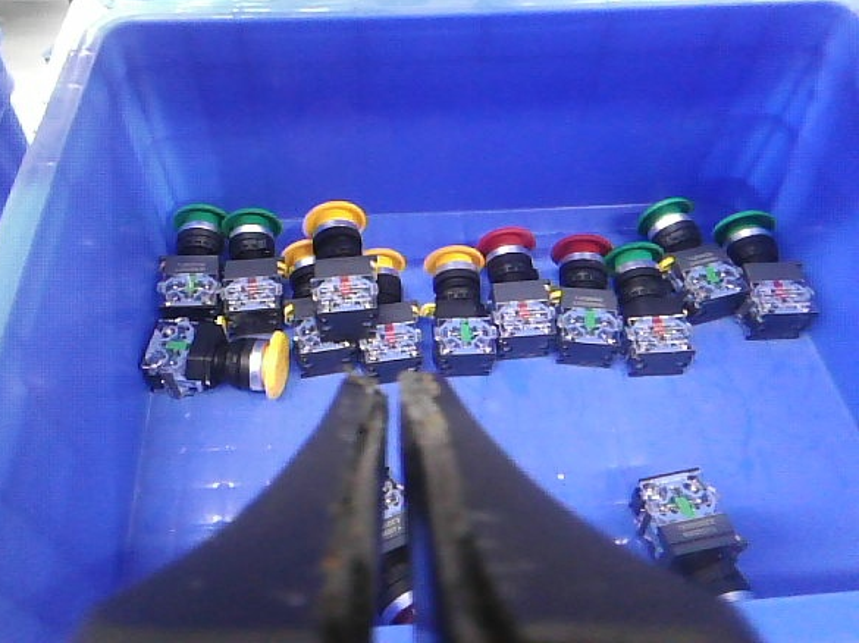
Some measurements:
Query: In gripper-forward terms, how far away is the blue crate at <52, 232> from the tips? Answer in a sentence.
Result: Measured along the approach axis, the fingertips are short of the blue crate at <52, 232> by 0.189 m.
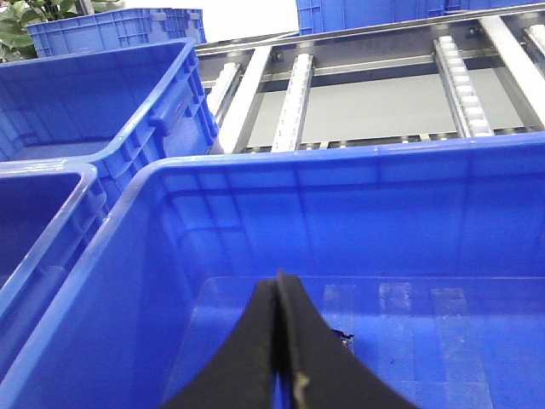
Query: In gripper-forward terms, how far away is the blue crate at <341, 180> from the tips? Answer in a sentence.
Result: Measured along the approach axis, the fingertips are short of the blue crate at <341, 180> by 0.238 m.
